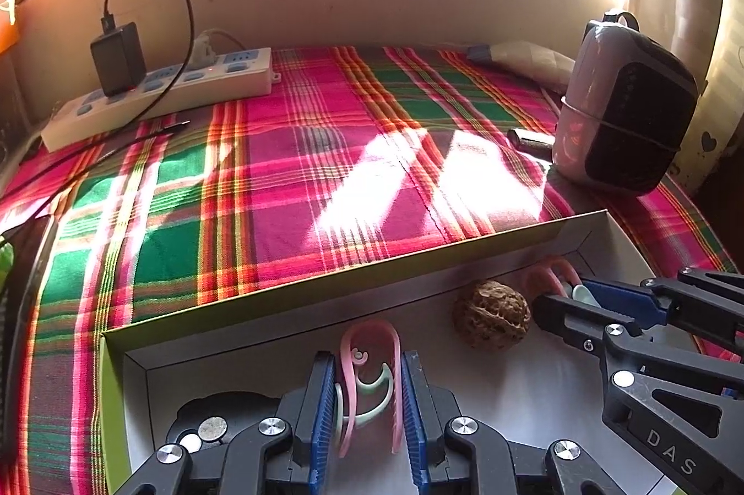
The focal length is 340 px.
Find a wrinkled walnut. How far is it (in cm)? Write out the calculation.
Location: (493, 317)
Edges: (491, 280), (491, 350)
Size in pixels = 350 − 280 = 70 px
Real size ≈ 2.7 cm
Depth = focal length × real size / size in pixels = 340 × 2.7 / 70 = 13.1 cm
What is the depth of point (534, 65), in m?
0.322
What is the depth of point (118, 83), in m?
0.218
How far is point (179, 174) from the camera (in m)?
0.191
